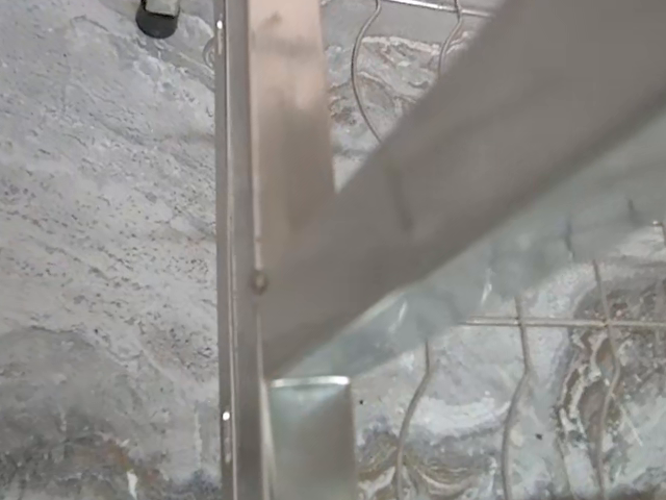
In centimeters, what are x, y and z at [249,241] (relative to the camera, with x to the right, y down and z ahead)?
(-1.2, -0.1, 9.6)

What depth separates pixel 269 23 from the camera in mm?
104

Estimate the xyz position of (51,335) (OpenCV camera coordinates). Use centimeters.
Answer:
(-9.1, 2.6, 21.9)

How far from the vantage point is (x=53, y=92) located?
0.25m

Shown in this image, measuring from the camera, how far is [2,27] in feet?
0.81

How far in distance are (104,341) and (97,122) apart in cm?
7.6

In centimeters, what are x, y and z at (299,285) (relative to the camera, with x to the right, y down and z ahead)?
(-0.5, 0.4, 8.5)

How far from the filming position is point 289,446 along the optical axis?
85 millimetres

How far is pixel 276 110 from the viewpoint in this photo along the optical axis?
3.92 inches

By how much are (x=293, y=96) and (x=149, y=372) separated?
14.9cm

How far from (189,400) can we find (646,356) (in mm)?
195

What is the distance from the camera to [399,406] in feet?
0.84

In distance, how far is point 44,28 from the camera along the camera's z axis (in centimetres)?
25.2

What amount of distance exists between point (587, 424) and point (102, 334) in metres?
0.19

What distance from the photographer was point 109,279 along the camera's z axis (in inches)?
9.13

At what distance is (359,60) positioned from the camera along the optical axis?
0.30m

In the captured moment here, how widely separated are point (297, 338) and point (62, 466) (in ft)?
0.51
